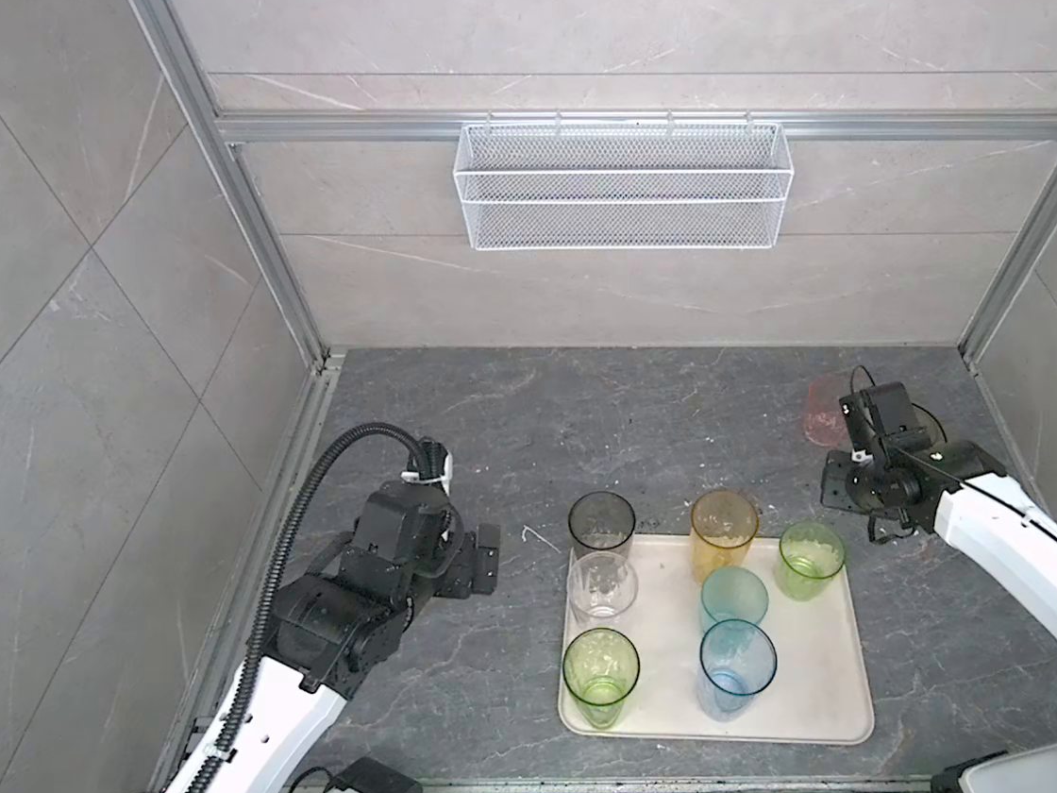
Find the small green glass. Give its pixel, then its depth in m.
(811, 552), 0.953 m
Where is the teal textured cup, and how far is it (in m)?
(729, 593), 0.878 m
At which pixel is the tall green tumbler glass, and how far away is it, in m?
(600, 676), 0.846 m
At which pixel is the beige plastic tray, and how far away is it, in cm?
(714, 660), 74.4 cm
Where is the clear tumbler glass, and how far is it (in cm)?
(602, 584), 86.9 cm
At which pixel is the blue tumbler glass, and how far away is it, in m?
(733, 668), 0.857 m
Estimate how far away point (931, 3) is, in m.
0.843
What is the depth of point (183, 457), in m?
0.880
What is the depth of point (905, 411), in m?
0.672
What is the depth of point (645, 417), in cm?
114.0
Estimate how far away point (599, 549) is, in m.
0.829
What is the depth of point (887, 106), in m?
0.942
